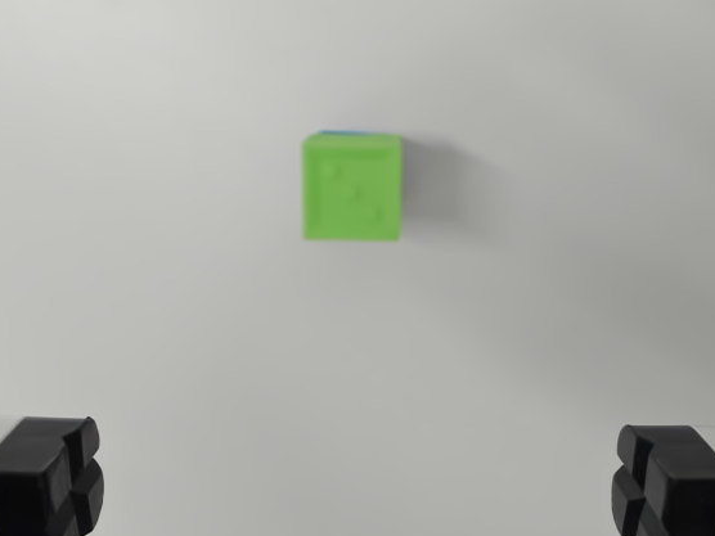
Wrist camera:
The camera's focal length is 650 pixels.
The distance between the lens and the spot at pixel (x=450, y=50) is 43 cm.
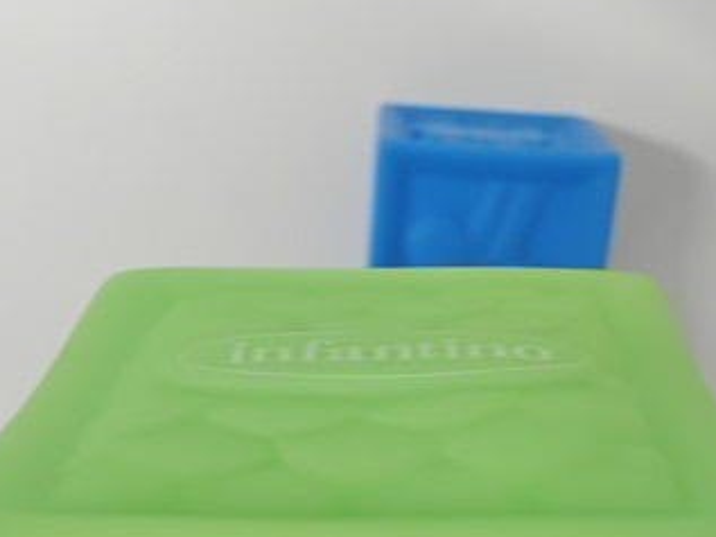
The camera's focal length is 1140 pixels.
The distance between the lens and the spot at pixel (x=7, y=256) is 31 cm.
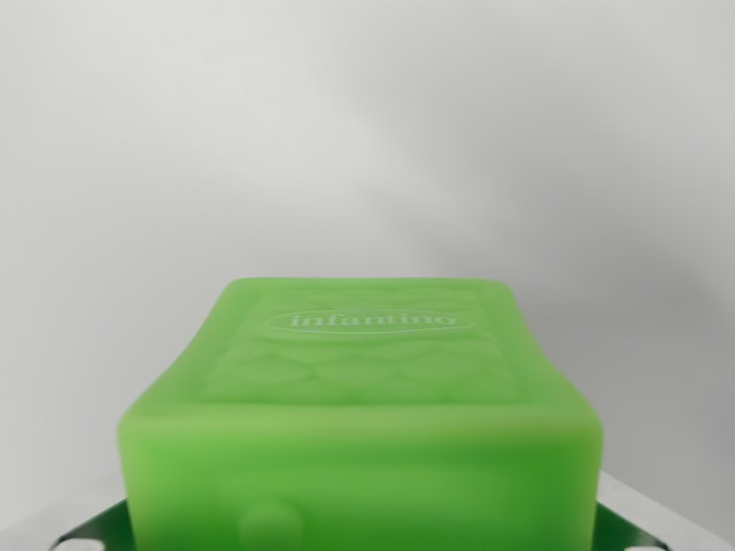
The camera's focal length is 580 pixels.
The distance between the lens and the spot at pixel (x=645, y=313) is 26 cm.
